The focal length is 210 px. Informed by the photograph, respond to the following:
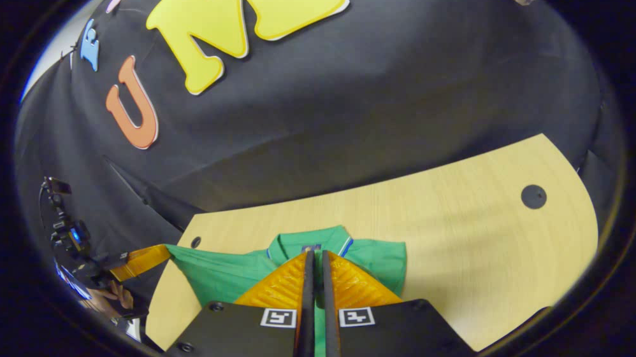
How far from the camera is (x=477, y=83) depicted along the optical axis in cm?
21.4

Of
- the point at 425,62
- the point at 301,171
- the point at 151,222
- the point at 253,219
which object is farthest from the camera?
the point at 151,222

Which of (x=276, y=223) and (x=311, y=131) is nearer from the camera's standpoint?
(x=311, y=131)

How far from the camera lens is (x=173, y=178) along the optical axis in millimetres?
544

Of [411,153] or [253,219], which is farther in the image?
[253,219]

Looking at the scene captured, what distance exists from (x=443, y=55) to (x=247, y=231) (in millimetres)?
589

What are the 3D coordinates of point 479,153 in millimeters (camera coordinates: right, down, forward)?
(340, -53, 327)

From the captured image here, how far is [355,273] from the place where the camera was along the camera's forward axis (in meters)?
0.108

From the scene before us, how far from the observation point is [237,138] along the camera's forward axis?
15.36 inches

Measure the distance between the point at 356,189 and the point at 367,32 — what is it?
0.350m

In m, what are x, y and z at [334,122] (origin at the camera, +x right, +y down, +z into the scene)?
(0.027, -0.105, 0.327)

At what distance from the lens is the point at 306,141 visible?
1.208 ft

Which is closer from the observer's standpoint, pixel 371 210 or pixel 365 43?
pixel 365 43

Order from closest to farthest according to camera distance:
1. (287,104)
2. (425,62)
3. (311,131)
(425,62)
(287,104)
(311,131)

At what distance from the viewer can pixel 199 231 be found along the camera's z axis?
0.597 meters

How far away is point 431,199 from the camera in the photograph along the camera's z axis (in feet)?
1.096

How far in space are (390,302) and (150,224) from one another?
3.570 ft

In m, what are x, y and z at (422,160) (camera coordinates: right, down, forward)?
(0.206, -0.038, 0.363)

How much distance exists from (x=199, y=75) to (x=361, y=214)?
0.448 meters

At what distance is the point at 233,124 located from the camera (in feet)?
1.201

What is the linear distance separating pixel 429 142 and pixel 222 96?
1.304ft

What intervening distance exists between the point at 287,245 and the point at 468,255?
335mm

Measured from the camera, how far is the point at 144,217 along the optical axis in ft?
2.268
